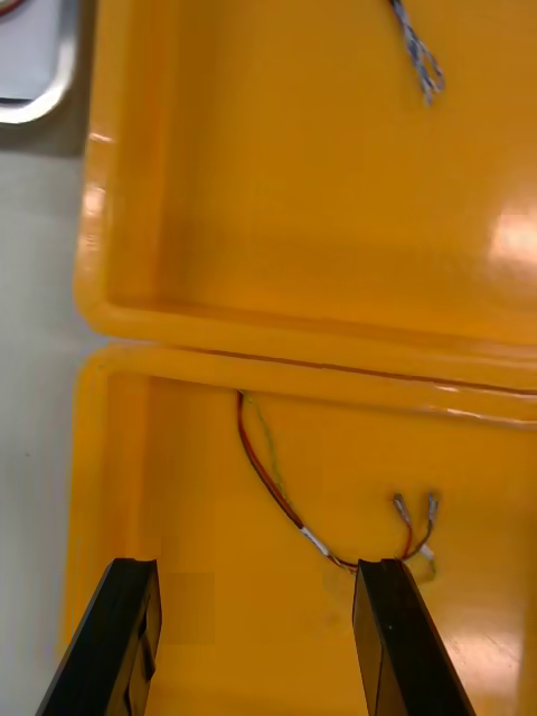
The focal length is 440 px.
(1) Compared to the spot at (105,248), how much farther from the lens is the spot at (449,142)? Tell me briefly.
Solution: 44 millimeters behind.
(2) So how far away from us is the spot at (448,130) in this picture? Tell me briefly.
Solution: Looks like 256 millimeters.
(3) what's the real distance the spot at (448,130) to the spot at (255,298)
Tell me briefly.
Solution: Around 149 millimeters, point to point.
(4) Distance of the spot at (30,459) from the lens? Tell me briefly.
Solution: About 296 millimeters.
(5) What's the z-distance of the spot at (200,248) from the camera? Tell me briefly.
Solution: The spot at (200,248) sits about 273 millimeters away.
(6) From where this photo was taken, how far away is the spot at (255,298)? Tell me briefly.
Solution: 274 millimeters from the camera.
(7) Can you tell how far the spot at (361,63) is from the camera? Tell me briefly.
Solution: Estimated at 256 millimeters.
